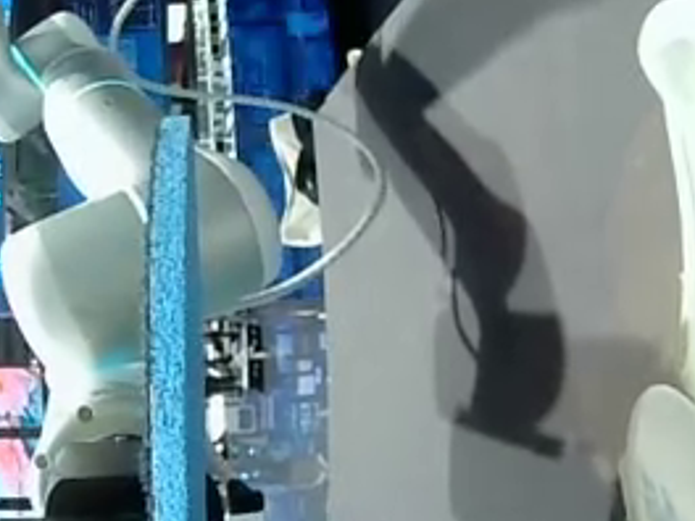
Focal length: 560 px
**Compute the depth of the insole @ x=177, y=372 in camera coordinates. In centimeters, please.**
8.5 cm.

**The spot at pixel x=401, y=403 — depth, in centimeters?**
62.1 cm.

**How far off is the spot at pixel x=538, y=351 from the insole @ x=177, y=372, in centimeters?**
35.0 cm.

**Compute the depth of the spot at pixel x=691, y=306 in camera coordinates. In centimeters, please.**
15.9 cm.

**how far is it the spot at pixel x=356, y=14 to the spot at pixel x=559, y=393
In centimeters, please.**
262.5 cm.

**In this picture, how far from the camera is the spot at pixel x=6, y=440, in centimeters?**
505.5 cm.

